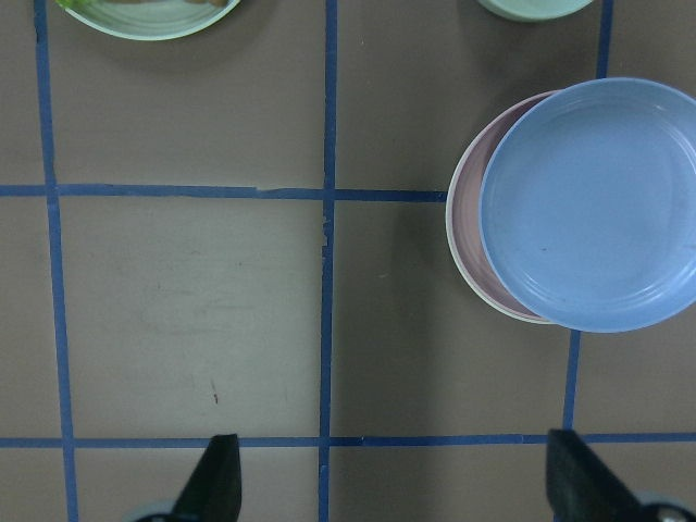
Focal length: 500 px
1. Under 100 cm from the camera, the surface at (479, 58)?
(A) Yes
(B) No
A
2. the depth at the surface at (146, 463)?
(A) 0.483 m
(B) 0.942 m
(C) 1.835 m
A
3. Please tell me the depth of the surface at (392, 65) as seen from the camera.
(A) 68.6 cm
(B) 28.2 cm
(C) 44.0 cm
C
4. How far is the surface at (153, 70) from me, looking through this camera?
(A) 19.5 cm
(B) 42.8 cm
B
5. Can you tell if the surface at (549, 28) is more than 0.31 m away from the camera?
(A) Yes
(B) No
A
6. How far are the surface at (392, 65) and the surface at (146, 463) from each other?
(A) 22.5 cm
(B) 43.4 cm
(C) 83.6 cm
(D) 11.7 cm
B
